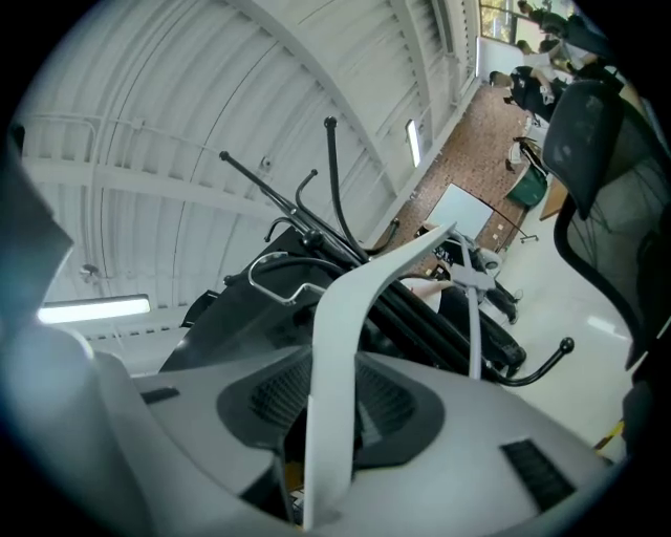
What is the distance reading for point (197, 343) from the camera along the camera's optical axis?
1.495 ft

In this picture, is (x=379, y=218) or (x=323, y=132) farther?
(x=379, y=218)

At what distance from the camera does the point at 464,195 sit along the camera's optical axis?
2.108 metres

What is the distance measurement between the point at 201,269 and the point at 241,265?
21.13 inches

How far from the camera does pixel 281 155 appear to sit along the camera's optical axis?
4.740 feet

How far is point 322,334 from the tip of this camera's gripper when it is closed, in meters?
0.005

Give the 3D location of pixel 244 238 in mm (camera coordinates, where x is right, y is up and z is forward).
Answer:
(-1107, 349, 1800)

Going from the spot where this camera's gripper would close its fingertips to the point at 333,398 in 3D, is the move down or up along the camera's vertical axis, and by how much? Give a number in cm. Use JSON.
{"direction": "down", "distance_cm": 3.4}

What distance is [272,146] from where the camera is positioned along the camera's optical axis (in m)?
1.309

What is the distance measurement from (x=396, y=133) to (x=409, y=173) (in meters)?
1.247

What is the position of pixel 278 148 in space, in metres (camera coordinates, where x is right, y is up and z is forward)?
(-0.576, 1.222, 1.364)

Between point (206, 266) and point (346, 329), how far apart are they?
7.124ft

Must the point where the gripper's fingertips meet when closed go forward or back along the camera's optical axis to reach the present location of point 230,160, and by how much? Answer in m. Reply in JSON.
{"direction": "forward", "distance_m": 0.168}

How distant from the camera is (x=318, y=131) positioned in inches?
59.12

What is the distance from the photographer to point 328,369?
9.8 cm

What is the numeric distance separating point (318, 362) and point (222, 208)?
5.517ft

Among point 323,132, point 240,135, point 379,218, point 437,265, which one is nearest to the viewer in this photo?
point 240,135

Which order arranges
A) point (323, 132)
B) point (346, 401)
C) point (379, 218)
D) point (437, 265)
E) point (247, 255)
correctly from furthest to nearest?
1. point (379, 218)
2. point (437, 265)
3. point (247, 255)
4. point (323, 132)
5. point (346, 401)

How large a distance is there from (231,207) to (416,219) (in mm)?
3543

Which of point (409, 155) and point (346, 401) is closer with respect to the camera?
point (346, 401)

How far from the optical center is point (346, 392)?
8.9 cm

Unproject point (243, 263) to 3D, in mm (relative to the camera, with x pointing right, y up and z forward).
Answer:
(-1257, 41, 2032)

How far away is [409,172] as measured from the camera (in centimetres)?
325.9

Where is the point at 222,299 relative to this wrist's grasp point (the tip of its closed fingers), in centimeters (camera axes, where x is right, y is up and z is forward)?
(-40.2, -6.7, 40.1)

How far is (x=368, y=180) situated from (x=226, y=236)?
250.4 cm

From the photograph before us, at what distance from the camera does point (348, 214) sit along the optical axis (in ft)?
9.834

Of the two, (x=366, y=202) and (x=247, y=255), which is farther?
(x=366, y=202)
